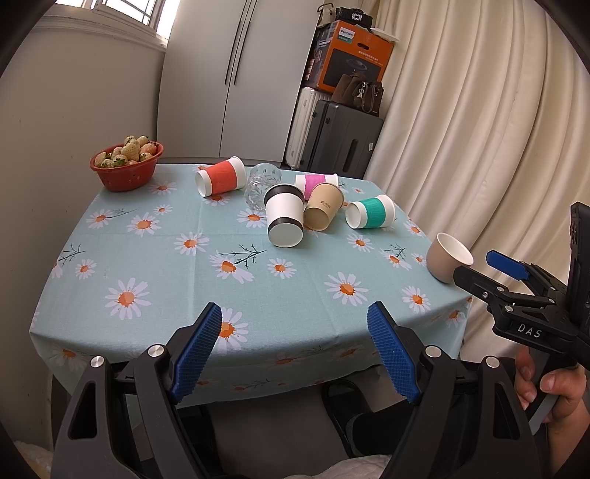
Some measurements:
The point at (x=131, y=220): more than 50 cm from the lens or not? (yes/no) No
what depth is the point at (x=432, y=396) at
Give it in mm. 50 mm
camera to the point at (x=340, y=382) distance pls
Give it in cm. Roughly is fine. 57 cm
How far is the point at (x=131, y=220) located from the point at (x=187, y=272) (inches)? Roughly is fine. 7 in
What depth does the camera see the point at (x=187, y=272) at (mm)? 280 mm
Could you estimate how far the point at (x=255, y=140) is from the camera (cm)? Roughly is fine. 156 cm
